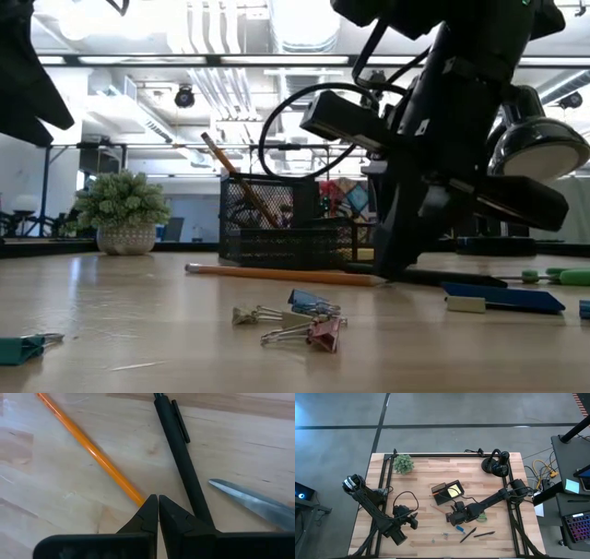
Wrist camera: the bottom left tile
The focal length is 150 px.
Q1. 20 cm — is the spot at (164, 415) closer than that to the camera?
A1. yes

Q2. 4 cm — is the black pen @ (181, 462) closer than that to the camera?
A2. no

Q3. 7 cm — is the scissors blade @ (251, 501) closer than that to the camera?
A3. no

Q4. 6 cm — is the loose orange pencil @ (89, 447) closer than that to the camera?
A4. no

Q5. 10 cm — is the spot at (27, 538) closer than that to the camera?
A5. no

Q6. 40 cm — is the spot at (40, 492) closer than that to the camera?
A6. yes

